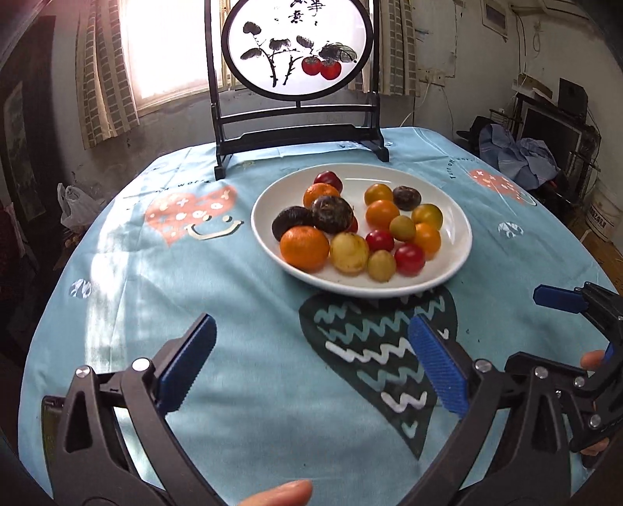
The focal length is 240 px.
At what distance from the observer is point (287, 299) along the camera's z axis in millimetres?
212

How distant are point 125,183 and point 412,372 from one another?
1410 mm

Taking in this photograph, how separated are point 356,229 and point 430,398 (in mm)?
182

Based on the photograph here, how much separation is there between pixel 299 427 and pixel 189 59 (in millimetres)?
1276

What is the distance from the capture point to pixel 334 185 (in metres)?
0.31

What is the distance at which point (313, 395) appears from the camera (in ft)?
0.48

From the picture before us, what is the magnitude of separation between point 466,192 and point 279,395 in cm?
40.3

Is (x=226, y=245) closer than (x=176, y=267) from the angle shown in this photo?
No

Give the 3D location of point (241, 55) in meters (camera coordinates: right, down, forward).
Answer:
(-0.144, -0.394, 0.359)

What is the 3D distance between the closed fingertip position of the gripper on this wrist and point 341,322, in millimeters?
76

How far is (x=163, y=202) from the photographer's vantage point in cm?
33.6

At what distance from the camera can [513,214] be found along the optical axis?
0.30 m

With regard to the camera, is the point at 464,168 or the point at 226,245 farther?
the point at 464,168

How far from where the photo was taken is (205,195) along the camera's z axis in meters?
0.36

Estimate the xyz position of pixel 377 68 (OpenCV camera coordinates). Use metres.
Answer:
(0.142, -0.387, 0.397)

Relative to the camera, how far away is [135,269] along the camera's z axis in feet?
0.77

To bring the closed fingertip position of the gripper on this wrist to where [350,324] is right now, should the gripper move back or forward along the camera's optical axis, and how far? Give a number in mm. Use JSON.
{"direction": "forward", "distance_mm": 63}

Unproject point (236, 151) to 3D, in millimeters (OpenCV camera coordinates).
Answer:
(-161, -205, 466)

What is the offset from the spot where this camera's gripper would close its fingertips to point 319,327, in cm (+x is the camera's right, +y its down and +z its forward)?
(0.7, 3.1, 5.6)

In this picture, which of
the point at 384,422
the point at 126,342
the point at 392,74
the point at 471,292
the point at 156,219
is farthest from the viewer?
the point at 392,74

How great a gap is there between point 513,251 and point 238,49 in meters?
0.60

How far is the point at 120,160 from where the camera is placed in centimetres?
89.3

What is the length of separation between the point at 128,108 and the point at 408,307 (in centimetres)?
123.4

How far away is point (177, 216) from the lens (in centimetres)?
31.3

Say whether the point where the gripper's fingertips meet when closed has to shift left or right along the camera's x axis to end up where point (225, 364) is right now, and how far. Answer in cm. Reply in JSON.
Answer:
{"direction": "left", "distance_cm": 6.8}

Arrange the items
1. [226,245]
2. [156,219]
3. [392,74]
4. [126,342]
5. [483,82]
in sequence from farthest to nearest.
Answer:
1. [483,82]
2. [392,74]
3. [156,219]
4. [226,245]
5. [126,342]

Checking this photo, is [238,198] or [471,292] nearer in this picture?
[471,292]
